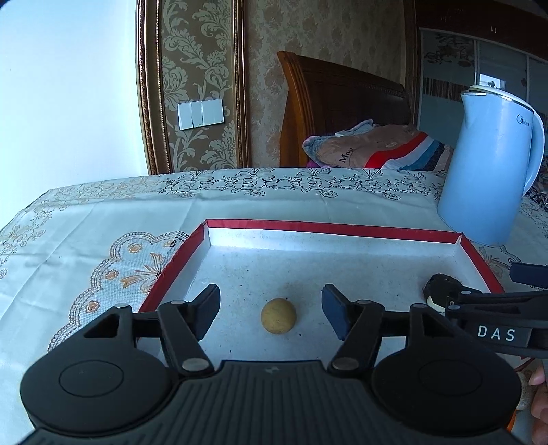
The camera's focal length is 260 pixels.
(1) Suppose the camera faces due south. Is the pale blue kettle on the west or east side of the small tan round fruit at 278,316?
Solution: West.
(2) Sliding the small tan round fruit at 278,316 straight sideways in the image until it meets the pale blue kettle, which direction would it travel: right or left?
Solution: Right.
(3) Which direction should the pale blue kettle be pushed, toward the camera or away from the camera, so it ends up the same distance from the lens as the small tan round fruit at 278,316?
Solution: Toward the camera.
